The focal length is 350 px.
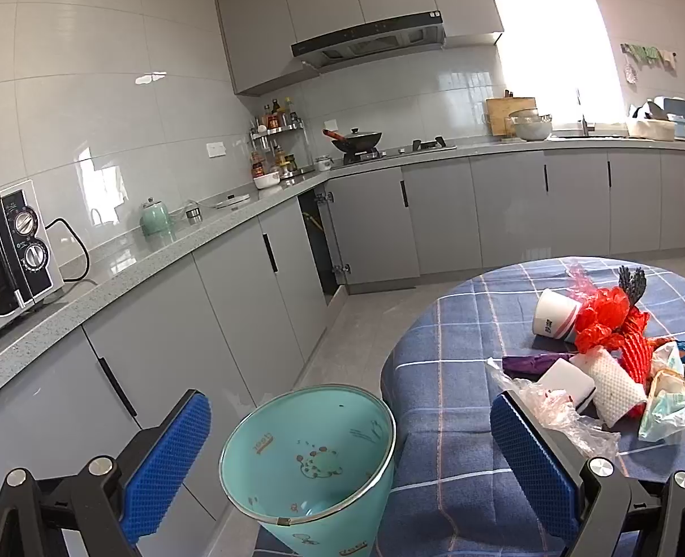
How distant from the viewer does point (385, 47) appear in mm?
1995

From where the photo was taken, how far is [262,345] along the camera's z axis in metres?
1.181

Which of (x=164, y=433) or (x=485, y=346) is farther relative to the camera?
(x=485, y=346)

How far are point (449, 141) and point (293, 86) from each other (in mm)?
1210

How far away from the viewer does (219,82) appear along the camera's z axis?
6.364ft

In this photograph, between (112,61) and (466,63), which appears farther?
(466,63)

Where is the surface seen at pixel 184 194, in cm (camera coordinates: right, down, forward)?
(-81.4, -44.1, 164.2)

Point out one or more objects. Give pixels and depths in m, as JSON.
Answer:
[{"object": "teal waste bin", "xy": [308, 467], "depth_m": 0.507}]

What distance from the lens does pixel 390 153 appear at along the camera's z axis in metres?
2.108

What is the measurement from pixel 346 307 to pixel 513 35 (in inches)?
88.59

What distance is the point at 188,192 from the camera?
166.9 centimetres

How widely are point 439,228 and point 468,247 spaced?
7.84 inches

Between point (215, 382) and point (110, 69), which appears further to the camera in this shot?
point (110, 69)

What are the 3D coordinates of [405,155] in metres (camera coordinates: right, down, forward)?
(0.347, -0.684, 1.832)

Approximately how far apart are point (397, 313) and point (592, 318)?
1.563 m

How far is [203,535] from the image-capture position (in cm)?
70.9

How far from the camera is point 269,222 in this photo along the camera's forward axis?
4.344 feet

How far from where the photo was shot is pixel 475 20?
1561mm
